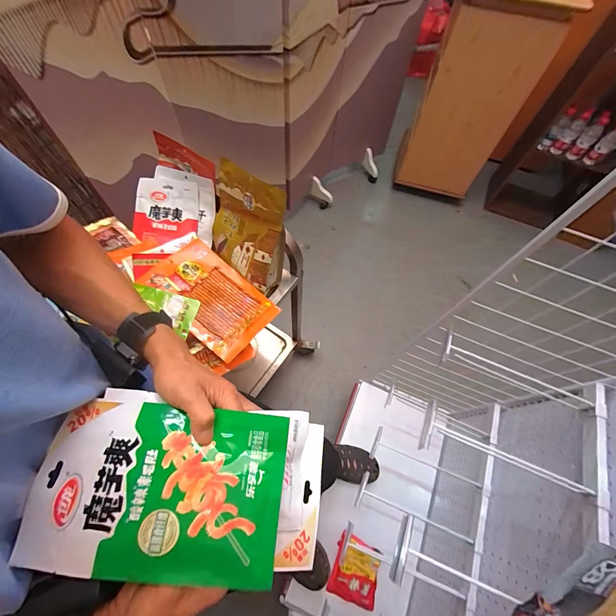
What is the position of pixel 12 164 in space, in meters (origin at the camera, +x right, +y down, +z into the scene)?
(-0.259, -0.126, 0.262)

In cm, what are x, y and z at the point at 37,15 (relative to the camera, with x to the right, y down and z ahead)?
(-61.4, -66.4, 68.0)

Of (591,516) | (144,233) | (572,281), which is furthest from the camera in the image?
(144,233)

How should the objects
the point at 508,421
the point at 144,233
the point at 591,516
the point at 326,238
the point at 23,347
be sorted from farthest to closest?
1. the point at 326,238
2. the point at 508,421
3. the point at 144,233
4. the point at 591,516
5. the point at 23,347

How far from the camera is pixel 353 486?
1039 mm

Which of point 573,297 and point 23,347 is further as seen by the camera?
point 573,297

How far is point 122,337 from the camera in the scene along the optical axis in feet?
1.17

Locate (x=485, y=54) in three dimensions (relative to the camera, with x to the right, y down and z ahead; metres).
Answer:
(0.697, -0.994, 1.173)

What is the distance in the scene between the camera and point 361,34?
1.24 m

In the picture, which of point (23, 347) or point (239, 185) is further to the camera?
point (239, 185)

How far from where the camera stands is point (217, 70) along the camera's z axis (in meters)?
1.03

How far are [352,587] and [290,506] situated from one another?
853 millimetres

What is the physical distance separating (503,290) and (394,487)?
0.89m

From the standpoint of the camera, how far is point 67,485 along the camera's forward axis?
0.29 m

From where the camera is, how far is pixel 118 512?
0.29 metres

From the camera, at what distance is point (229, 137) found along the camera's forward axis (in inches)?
49.12

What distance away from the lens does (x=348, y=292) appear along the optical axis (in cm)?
156.6

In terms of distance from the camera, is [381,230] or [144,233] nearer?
[144,233]

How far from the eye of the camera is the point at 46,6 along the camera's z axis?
0.69 meters

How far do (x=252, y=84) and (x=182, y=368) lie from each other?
3.678ft

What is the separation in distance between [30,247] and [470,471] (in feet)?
3.85

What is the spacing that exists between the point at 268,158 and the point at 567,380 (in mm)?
1272

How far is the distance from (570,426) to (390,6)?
5.072 ft
